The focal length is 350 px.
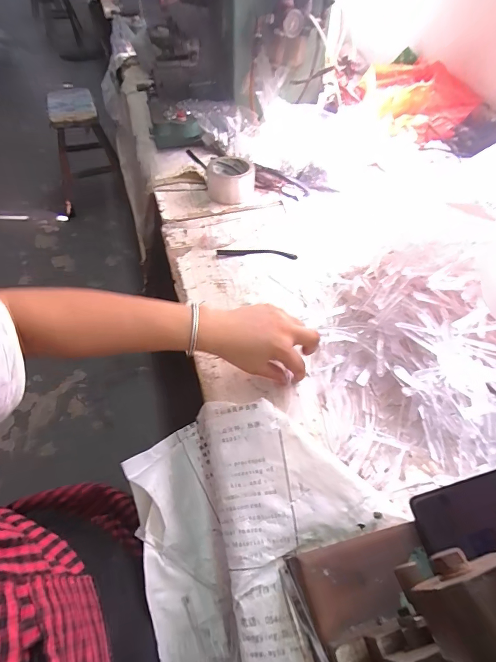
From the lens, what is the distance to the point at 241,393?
48.2cm

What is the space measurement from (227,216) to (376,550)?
63.5 centimetres

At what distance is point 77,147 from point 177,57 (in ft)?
5.923

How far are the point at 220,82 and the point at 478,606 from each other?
1.358 m

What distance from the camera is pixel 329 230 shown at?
731 mm

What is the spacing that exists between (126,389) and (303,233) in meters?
1.179

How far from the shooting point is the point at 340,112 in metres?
0.865

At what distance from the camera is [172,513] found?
420 millimetres

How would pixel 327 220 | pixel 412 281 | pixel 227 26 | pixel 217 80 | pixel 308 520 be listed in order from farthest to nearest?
pixel 217 80 > pixel 227 26 > pixel 327 220 > pixel 412 281 > pixel 308 520

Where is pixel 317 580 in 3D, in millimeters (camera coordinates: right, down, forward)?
(61, 221, 312)

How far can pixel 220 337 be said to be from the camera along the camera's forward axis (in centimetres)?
41.1

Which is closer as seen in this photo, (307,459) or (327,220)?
(307,459)

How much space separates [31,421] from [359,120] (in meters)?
1.549

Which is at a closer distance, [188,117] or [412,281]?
[412,281]

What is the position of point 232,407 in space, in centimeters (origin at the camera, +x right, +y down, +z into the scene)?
(-2.1, 9.6, 43.6)

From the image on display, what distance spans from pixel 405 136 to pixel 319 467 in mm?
890

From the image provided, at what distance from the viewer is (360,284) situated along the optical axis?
1.960ft

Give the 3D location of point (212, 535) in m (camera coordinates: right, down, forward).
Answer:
(-0.050, 0.280, 0.475)

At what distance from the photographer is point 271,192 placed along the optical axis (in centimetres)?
81.2

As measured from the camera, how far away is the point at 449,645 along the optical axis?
0.613ft

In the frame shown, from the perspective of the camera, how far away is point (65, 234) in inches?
90.01

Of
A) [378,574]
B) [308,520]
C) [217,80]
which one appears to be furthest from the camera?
[217,80]

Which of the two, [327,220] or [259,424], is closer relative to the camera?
[259,424]
